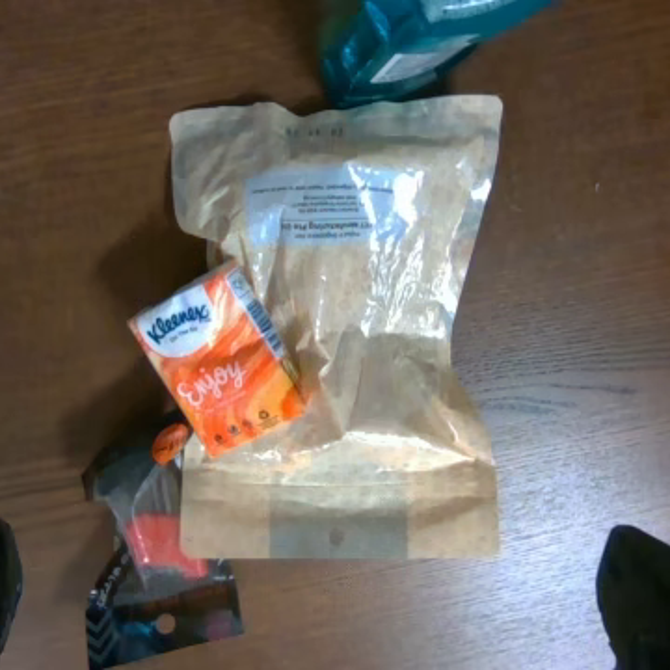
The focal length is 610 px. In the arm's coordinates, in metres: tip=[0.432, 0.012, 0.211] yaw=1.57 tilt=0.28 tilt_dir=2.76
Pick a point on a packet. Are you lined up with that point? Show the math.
Packet: at (332, 196)
Spot straight below the gripper: (266, 347)
Error right in the image ≈ 0.029 m
Error up in the image ≈ 0.064 m
Image right, in the arm's axes = (cos(yaw), sin(yaw)) = (cos(1.57), sin(1.57)) = (0.001, 1.000)
Image up, in the arm's axes = (-sin(yaw), cos(yaw)) = (-1.000, 0.001)
Move = error right · image right + error up · image up = 0.029 · (0.001, 1.000) + 0.064 · (-1.000, 0.001) = (-0.064, 0.029) m
Goal = tip + move = (0.432, 0.012) + (-0.064, 0.029) = (0.368, 0.041) m
Distance to move = √((-0.064)² + 0.029²) = 0.070 m
Lined up (within 0.02 m)? 0.070 ≥ 0.02, so no
